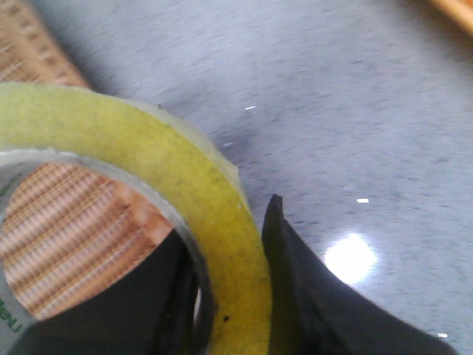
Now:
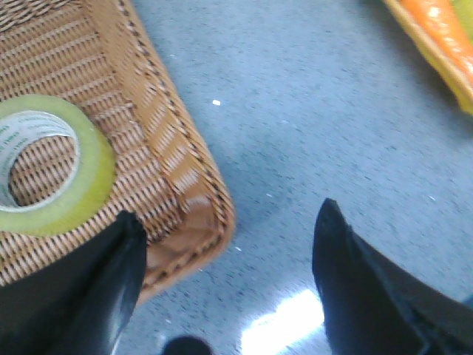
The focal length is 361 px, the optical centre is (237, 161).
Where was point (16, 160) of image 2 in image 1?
out of view
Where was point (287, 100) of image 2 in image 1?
[299, 119]
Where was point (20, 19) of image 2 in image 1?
out of view
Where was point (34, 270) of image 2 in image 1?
out of view
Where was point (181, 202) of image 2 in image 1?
hidden
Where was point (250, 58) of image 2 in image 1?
[243, 69]
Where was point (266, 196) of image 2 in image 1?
hidden
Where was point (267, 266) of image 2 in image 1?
hidden
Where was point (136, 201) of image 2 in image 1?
hidden
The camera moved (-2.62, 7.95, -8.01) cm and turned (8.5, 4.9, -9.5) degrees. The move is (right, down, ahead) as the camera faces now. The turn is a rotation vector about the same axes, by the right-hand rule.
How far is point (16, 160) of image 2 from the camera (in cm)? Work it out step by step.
Match in image 1: out of view, so can't triangulate
Depth ≈ 33.4 cm
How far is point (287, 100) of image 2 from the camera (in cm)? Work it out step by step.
Match in image 1: (299, 119)
Lens distortion: small
Corrected for the turn = (299, 119) rotated by (-8.5, -4.9, 9.5) degrees = (269, 181)
Parallax in y = 181 − 100 = 81 px
Pixels from centre = 181 − 161 = 20 px
Depth = (focal length × move down − pixels from centre × move ahead) / parallax = (361 × 7.95 − 20 × (-8.01)) / 81 = (2869.95 − (-160.2)) / 81 = 3030.15 / 81 = 37.4 cm
